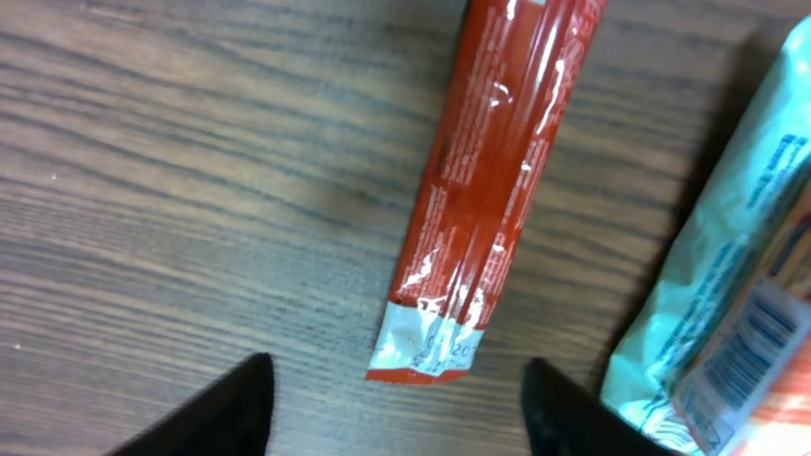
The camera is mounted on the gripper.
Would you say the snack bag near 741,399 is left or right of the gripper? Horizontally, the snack bag near 741,399 is offset from the gripper to the right.
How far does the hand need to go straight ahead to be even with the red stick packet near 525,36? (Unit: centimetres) Along the gripper's pointing direction, the red stick packet near 525,36 lies ahead of the fingertips by 2.8 centimetres.
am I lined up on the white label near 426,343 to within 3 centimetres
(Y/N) Y.
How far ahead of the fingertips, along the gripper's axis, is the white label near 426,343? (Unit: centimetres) The axial distance from the jaws to the white label near 426,343 is 2.7 centimetres.
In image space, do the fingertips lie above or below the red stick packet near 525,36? In the picture, the fingertips are below the red stick packet near 525,36.
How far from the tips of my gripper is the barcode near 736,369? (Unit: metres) The barcode near 736,369 is located 0.076 metres from the end effector's fingertips.
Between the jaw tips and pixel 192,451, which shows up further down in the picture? In the picture, pixel 192,451 appears further down.
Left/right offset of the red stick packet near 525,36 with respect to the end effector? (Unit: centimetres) The sideways correction needed to align the end effector with the red stick packet near 525,36 is 2.7 centimetres right.
